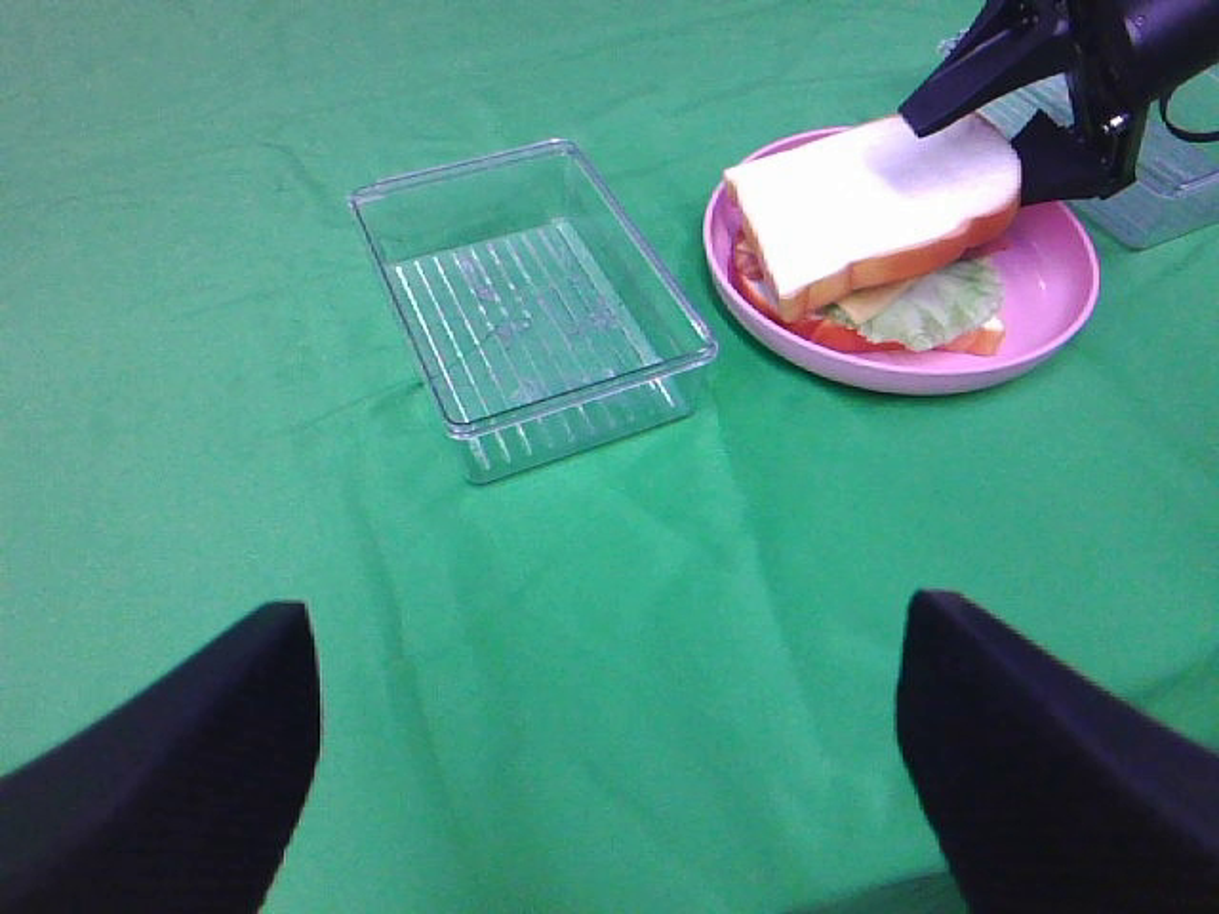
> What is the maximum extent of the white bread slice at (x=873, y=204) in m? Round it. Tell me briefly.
Estimated 0.14 m.
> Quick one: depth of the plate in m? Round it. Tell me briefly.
Its depth is about 0.53 m.
